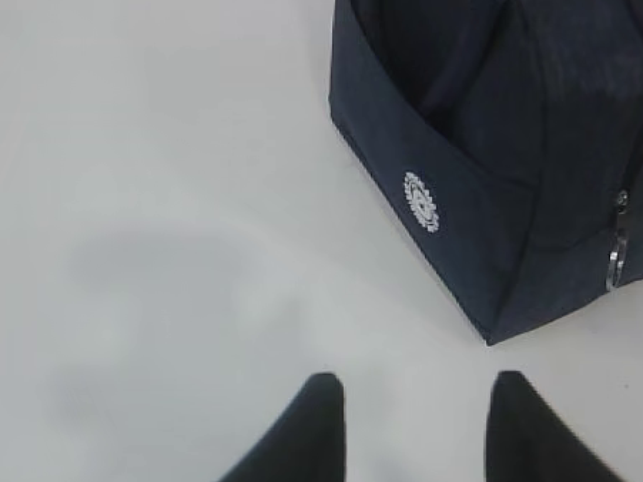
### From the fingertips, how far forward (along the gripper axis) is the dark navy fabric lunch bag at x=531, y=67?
17.7 cm

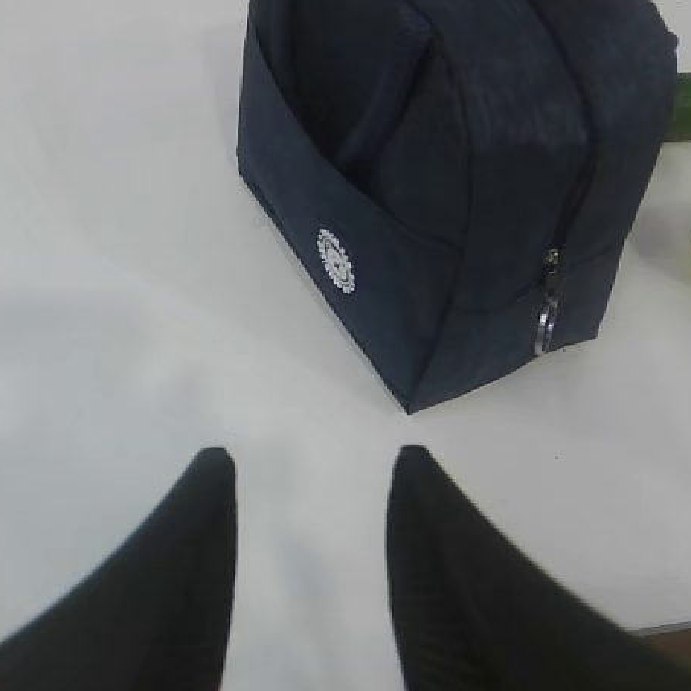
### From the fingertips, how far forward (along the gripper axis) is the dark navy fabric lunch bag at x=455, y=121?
17.8 cm

